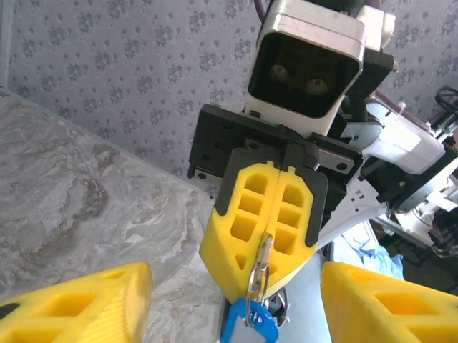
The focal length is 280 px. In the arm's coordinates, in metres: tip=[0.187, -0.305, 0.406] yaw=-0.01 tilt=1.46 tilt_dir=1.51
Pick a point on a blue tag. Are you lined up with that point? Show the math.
Blue tag: at (266, 328)
Where the gripper would land if lowered straight down: below the picture
Gap right in the picture ≈ 0.026 m
Gap up in the picture ≈ 0.001 m
Picture right, in the arm's axes = (cos(yaw), sin(yaw)) = (cos(-0.01), sin(-0.01)) = (1.000, -0.010)
Picture up, in the arm's axes = (-sin(yaw), cos(yaw)) = (0.010, 1.000)
Move = gap right × picture right + gap up × picture up = 0.026 × (1.000, -0.010) + 0.001 × (0.010, 1.000) = (0.026, 0.001) m
Target = tip + move = (0.187, -0.305) + (0.026, 0.001) = (0.213, -0.304) m
Length of the move = √(0.026² + 0.001²) = 0.026 m
Lined up (within 0.02 m)? 0.026 ≥ 0.02, so no
